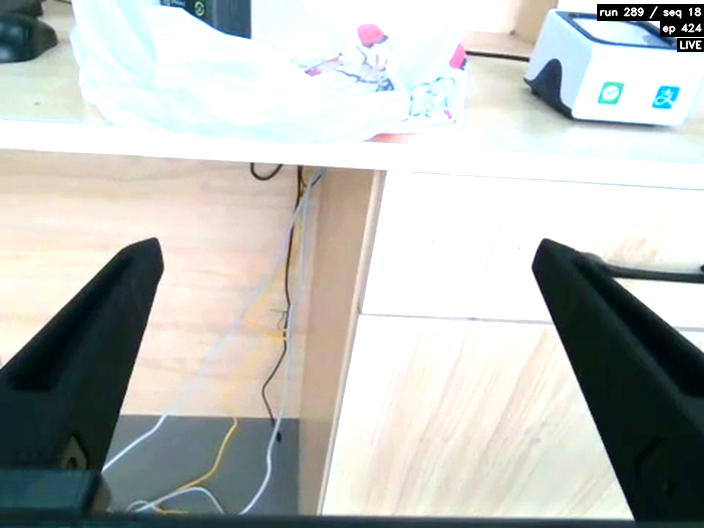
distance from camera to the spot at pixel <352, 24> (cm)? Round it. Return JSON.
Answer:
{"value_cm": 46}
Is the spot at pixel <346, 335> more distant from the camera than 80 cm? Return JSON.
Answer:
{"value": false}
